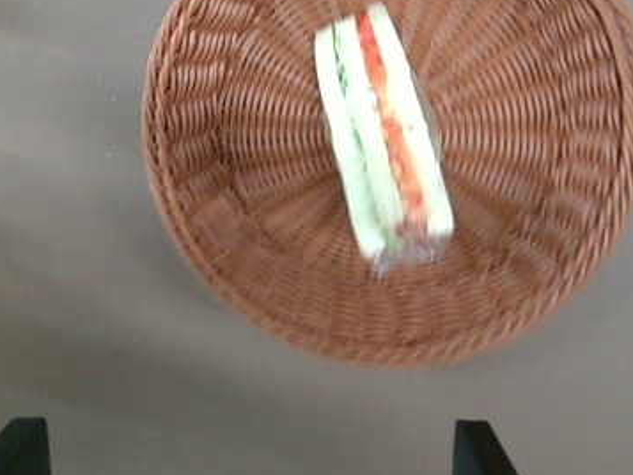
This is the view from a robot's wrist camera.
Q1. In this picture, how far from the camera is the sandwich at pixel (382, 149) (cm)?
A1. Roughly 35.6 centimetres.

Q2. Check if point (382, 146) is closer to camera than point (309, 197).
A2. Yes.

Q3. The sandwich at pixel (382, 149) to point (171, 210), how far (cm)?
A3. I'd say 14.5 centimetres.

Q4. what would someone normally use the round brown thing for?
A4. It's a basket, normally used for holding or serving items like bread or fruit.

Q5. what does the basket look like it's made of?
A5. It looks like woven wicker or a plastic imitation of it.

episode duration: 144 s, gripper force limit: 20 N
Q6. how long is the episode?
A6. 144 s

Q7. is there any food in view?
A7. Yes, there's a sandwich in view.

